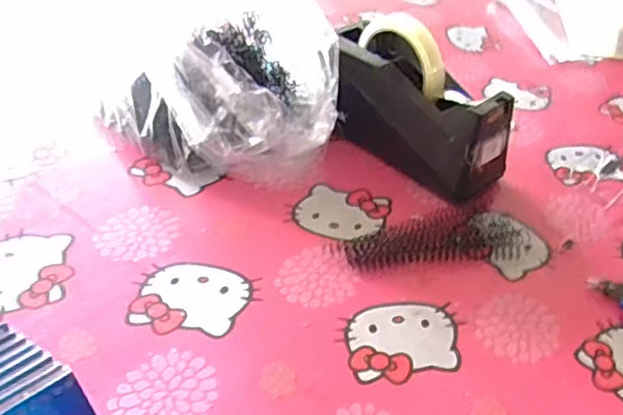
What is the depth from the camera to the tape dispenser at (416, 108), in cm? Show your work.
Edge pixels: (339, 54), (506, 156)
True size across the line of sight ≈ 18.6 cm
Size in the image = sqrt((506 - 339)^2 + (156 - 54)^2) = 196 px
Focal length ≈ 610 px
Depth = focal length * true size / size in the image = 610 * 18.6 / 196 = 57.9 cm
